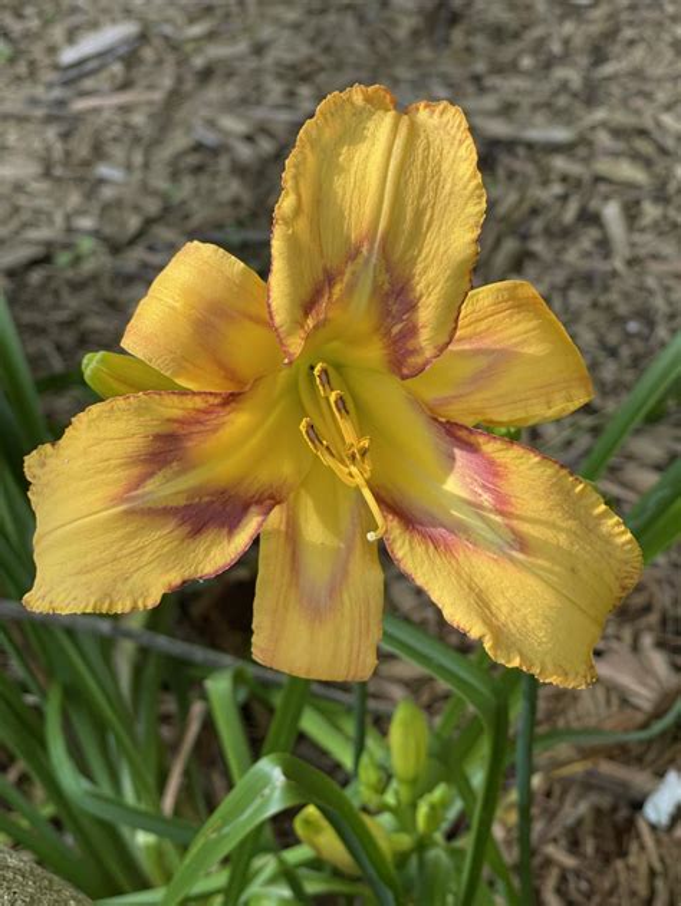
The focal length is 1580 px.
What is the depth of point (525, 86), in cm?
71.4
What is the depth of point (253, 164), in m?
0.686
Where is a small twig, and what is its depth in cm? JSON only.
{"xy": [183, 757], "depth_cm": 48.3}
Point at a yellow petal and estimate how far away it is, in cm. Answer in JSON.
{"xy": [496, 536], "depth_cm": 31.6}
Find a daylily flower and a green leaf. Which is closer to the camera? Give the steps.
Daylily flower: at (341, 422), depth ≈ 32.6 cm
Green leaf: at (95, 793), depth ≈ 40.0 cm
Comparison: 32.6 < 40.0
Closer: daylily flower
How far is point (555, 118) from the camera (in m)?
0.700
